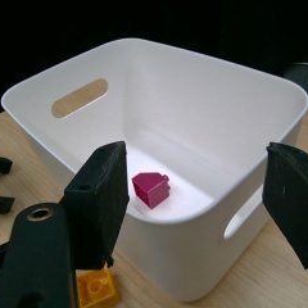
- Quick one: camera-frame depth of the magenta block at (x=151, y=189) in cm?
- 31.5cm
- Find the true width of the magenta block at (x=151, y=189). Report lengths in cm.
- 4.1cm
